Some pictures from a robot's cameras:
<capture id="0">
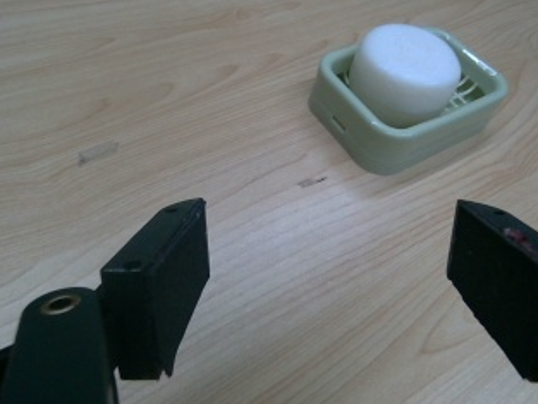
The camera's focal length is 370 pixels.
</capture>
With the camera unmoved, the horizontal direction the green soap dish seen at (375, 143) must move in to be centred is left.
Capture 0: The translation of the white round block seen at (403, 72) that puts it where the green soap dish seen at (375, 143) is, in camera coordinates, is 1 cm left, 4 cm down and 1 cm forward.
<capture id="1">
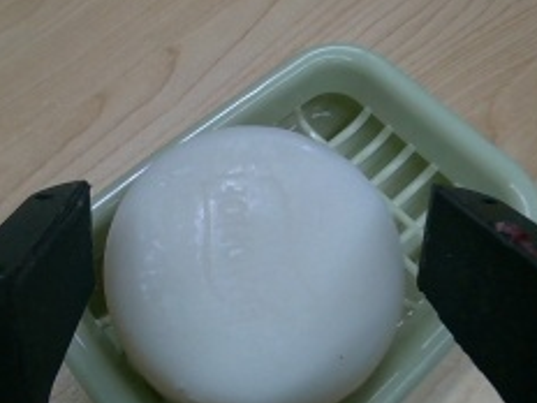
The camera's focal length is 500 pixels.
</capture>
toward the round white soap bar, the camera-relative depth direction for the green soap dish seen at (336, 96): closer
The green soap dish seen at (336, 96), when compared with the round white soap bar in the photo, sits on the right.
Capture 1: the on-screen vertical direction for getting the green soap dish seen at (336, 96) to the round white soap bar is down
